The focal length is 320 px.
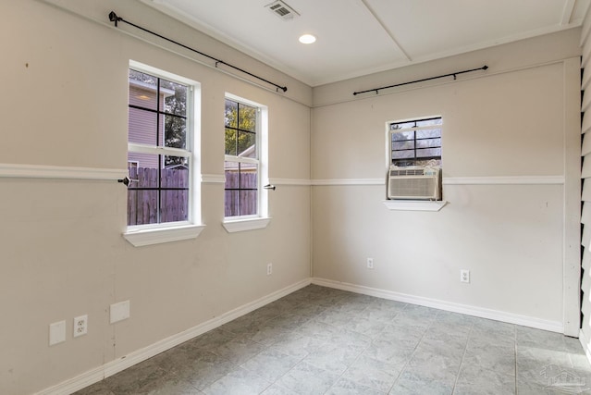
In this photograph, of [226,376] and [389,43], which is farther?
[389,43]

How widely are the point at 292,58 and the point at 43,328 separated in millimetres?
3083

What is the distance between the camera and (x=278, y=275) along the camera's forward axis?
3643mm

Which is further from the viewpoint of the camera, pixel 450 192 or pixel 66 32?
pixel 450 192

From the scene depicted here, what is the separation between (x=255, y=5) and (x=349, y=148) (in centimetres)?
198

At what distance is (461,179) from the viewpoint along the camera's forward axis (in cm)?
317

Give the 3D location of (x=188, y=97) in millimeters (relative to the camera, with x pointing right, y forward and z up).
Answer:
(-929, 2734, 865)

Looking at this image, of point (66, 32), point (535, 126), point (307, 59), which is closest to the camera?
point (66, 32)

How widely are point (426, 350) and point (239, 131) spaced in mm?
2578

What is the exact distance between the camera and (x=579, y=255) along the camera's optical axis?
2639mm

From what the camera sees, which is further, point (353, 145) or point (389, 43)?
point (353, 145)

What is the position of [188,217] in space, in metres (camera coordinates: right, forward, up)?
(-0.93, 2.73, -0.18)

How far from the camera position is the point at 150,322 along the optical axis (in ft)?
7.68

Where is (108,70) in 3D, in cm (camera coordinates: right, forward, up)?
(-124, 210, 84)

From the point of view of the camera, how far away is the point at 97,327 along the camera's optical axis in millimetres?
2045

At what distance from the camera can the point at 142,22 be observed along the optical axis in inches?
89.6

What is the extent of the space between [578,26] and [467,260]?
221 centimetres

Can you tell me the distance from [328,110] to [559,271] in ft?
9.45

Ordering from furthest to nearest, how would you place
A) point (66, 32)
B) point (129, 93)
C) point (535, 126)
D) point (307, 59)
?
point (307, 59)
point (535, 126)
point (129, 93)
point (66, 32)

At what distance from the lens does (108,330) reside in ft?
6.88

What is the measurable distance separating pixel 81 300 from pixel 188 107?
1.66 meters

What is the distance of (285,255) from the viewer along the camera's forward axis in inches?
148

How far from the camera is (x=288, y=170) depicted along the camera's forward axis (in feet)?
12.4
